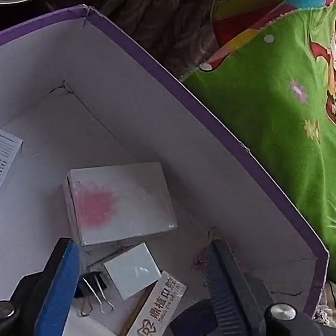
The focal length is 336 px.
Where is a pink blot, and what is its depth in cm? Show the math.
Location: (96, 206)
Endpoints: (93, 183), (93, 227)
Size in pixels = 227 − 183 = 44 px
True size ≈ 3.6 cm
Depth = focal length × true size / size in pixels = 336 × 3.6 / 44 = 27.5 cm
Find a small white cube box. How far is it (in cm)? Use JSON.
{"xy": [132, 270], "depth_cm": 25.3}
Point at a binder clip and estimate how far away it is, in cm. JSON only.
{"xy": [94, 291], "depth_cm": 26.7}
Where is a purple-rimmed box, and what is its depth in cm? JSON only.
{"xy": [220, 131], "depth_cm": 25.4}
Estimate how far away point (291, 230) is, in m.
0.259
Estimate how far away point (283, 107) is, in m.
0.265
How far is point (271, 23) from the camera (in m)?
0.282
